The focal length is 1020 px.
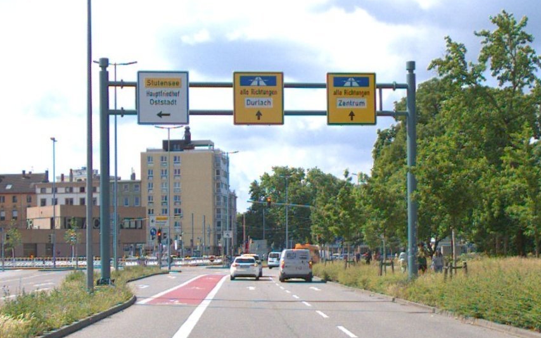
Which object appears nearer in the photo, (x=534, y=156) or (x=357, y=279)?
(x=357, y=279)

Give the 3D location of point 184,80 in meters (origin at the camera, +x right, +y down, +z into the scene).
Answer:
(-2.94, -2.88, 35.36)

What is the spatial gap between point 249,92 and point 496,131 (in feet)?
120

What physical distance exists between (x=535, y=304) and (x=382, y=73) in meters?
18.6

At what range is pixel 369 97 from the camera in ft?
118

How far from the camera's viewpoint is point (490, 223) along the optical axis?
63.6 metres

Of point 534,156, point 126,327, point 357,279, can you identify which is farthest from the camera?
point 534,156

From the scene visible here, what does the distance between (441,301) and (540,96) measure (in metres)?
45.6

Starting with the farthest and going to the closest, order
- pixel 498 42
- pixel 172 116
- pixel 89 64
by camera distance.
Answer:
pixel 498 42 → pixel 172 116 → pixel 89 64

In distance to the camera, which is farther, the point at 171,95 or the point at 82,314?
the point at 171,95

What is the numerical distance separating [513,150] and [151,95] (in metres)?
28.0

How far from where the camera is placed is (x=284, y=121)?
116ft

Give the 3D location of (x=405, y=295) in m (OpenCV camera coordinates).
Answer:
(4.29, 3.81, 32.16)

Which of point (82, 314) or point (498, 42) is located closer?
point (82, 314)

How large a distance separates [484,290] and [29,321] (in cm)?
1016

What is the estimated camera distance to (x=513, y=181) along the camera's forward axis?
58788mm

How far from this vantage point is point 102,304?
23.3m

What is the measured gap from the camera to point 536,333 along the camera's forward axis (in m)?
17.5

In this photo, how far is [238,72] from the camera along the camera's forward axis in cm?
3569

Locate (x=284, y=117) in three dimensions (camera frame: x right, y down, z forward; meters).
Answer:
(0.48, -1.69, 35.68)

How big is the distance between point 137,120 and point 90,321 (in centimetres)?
1550

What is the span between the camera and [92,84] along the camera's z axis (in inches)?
1184

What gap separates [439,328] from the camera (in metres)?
20.4
